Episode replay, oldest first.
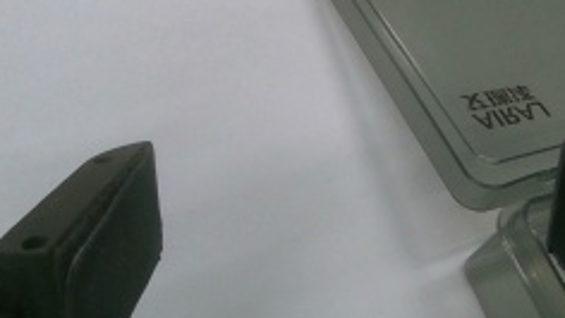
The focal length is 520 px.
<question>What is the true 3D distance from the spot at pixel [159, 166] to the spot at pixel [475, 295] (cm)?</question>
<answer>The spot at pixel [475, 295] lies at a distance from the spot at pixel [159, 166] of about 10.1 centimeters.</answer>
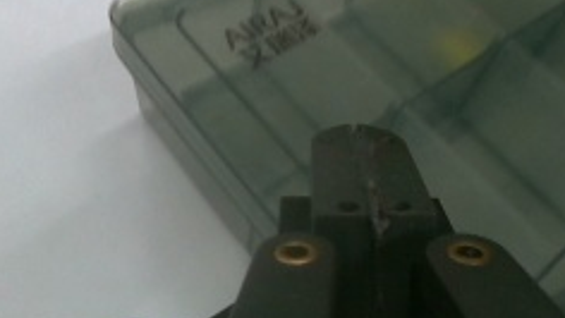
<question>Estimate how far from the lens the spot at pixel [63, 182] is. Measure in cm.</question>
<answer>In camera coordinates, the spot at pixel [63, 182] has a depth of 16.1 centimeters.</answer>
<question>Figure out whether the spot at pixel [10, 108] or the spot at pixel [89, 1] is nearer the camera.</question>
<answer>Out of the spot at pixel [89, 1] and the spot at pixel [10, 108], closest to the camera is the spot at pixel [10, 108].</answer>
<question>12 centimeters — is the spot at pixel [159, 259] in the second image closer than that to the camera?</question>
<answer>No.</answer>
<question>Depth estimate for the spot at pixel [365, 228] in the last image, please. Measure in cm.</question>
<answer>The depth of the spot at pixel [365, 228] in the last image is 7.9 centimeters.</answer>
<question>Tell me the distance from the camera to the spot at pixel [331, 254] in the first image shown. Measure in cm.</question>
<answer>The spot at pixel [331, 254] in the first image shown sits 15.2 centimeters from the camera.</answer>
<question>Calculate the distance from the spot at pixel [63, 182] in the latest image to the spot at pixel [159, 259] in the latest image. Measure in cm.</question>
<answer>The segment joining the spot at pixel [63, 182] in the latest image and the spot at pixel [159, 259] in the latest image has a length of 3.9 centimeters.</answer>
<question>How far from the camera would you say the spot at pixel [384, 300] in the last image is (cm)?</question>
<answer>From the lens, the spot at pixel [384, 300] in the last image is about 7.9 centimeters away.</answer>
